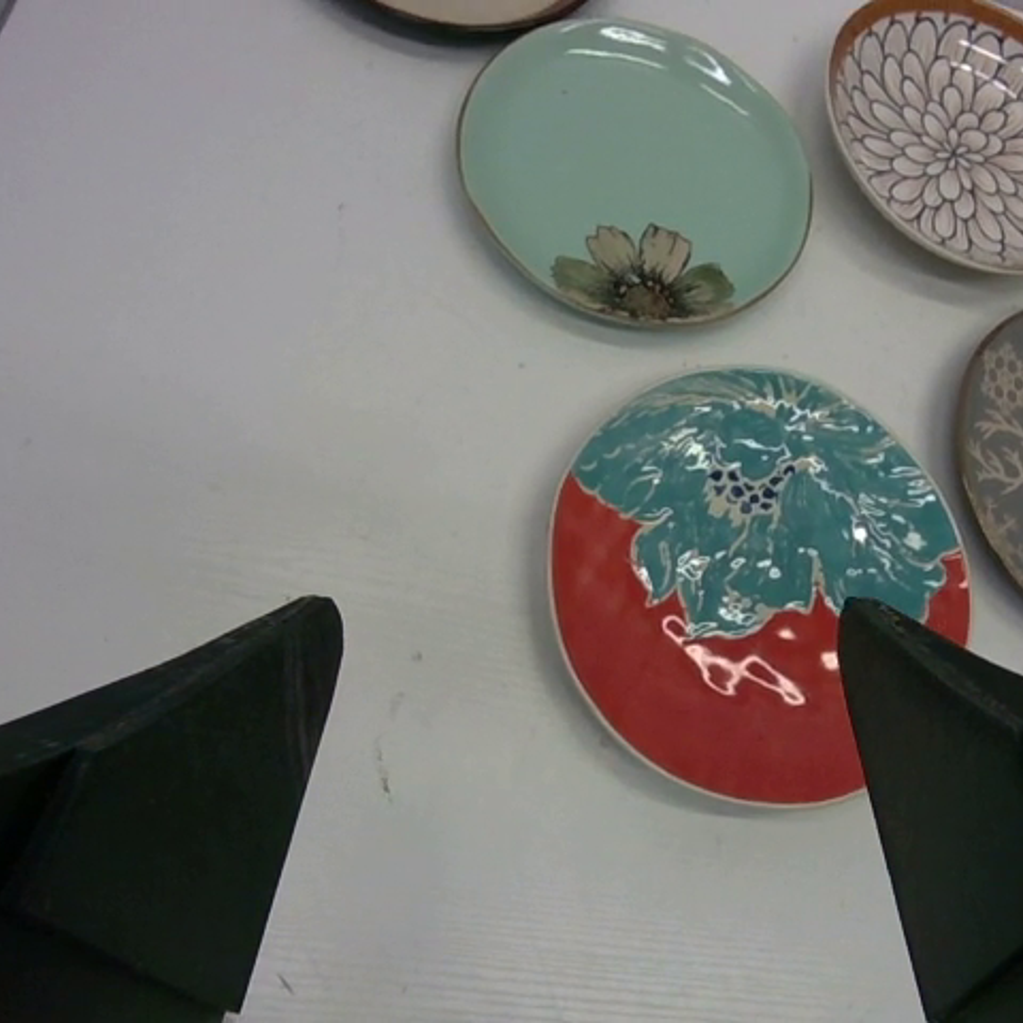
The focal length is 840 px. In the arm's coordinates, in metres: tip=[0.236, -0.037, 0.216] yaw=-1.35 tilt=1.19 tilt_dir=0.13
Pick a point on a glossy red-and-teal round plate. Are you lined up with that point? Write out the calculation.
Glossy red-and-teal round plate: pixel (744, 499)
Where the gripper would land if lowered straight down: (498, 709)
Offset right in the picture ~ 0.116 m
Offset up in the picture ~ 0.103 m
Picture right, in the arm's axes = (cos(yaw), sin(yaw)) = (cos(-1.35), sin(-1.35)) = (0.219, -0.976)
Picture up, in the arm's axes = (-sin(yaw), cos(yaw)) = (0.976, 0.219)
Move = offset right * picture right + offset up * picture up = 0.116 * (0.219, -0.976) + 0.103 * (0.976, 0.219) = (0.126, -0.091) m
New position = tip + move = (0.236, -0.037) + (0.126, -0.091) = (0.362, -0.128) m
Distance to move = sqrt(0.126**2 + (-0.091)**2) = 0.155 m
Lined up (within 0.02 m)? 0.155 >= 0.02, so no
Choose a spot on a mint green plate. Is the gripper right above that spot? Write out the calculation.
Mint green plate: pixel (629, 165)
Where the gripper would land if lowered straight down: (498, 709)
Offset right in the picture ~ 0.060 m
Offset up in the picture ~ 0.293 m
Picture right, in the arm's axes = (cos(yaw), sin(yaw)) = (cos(-1.35), sin(-1.35)) = (0.219, -0.976)
Picture up, in the arm's axes = (-sin(yaw), cos(yaw)) = (0.976, 0.219)
Move = offset right * picture right + offset up * picture up = 0.060 * (0.219, -0.976) + 0.293 * (0.976, 0.219) = (0.299, 0.006) m
New position = tip + move = (0.236, -0.037) + (0.299, 0.006) = (0.535, -0.031) m
Distance to move = sqrt(0.299**2 + 0.006**2) = 0.299 m
Lined up (within 0.02 m)? 0.299 >= 0.02, so no
